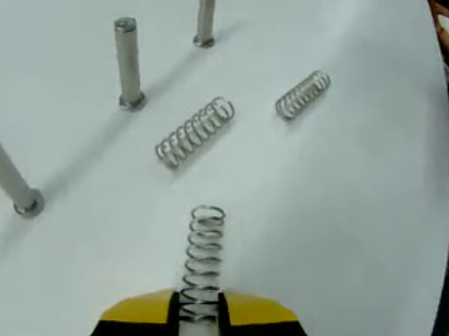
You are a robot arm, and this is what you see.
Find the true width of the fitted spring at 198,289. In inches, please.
0.6 in.
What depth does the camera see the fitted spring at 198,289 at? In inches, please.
5.1 in.
